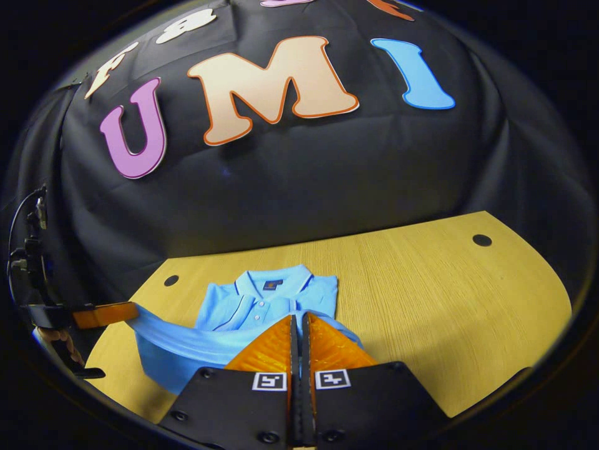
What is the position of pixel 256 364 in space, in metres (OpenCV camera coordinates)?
(-0.021, 0.076, 0.073)

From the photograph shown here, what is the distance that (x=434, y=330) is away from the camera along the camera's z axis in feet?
0.664

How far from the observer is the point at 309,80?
32.2 cm

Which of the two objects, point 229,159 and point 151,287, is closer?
point 229,159

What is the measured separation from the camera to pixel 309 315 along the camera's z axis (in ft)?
0.428

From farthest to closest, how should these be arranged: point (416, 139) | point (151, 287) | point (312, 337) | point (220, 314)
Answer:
point (151, 287) > point (416, 139) > point (220, 314) > point (312, 337)

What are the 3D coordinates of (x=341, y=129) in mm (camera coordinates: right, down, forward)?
(90, -232, 374)

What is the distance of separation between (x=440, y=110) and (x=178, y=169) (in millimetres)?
687

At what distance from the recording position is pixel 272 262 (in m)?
0.475

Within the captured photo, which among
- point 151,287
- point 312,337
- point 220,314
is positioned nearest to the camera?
point 312,337

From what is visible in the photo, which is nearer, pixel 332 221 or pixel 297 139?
pixel 297 139

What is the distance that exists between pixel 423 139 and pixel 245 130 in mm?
414

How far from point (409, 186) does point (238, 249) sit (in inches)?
19.62

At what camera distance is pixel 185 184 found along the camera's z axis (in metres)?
0.438

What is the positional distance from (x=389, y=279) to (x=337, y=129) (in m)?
0.358

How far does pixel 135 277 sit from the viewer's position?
55.3 centimetres

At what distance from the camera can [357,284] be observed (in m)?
0.346

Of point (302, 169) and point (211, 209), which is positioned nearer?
point (302, 169)

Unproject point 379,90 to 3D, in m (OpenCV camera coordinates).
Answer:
(0.182, -0.349, 0.327)

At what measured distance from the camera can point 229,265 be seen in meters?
0.500

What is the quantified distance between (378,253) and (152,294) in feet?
2.030

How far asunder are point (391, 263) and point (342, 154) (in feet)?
0.924

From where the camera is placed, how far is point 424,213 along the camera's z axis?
0.472m
